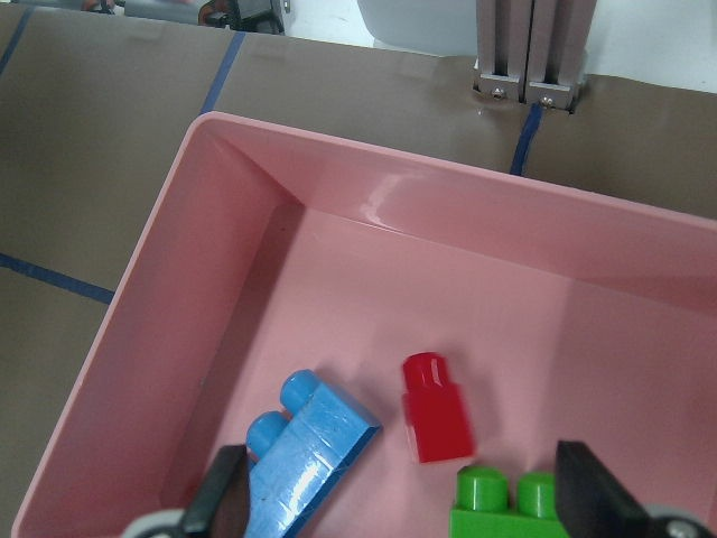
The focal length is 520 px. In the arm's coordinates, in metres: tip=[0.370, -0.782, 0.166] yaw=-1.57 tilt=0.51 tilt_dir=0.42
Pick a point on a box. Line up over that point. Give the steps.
Box: at (297, 249)
Where the gripper would land: (440, 456)
Gap right in the image ≈ -0.090 m
Gap up in the image ≈ 0.137 m
Image right, in the arm's axes = (cos(yaw), sin(yaw)) = (cos(-1.57), sin(-1.57)) = (0.001, -1.000)
Image up, in the arm's axes = (-sin(yaw), cos(yaw)) = (1.000, 0.001)
Move = gap right × image right + gap up × image up = -0.090 × (0.001, -1.000) + 0.137 × (1.000, 0.001) = (0.137, 0.090) m
Target = tip + move = (0.370, -0.782) + (0.137, 0.090) = (0.507, -0.692) m
Distance to move = √(0.137² + 0.090²) = 0.164 m
Already lined up (within 0.02 m)? 0.164 ≥ 0.02, so no
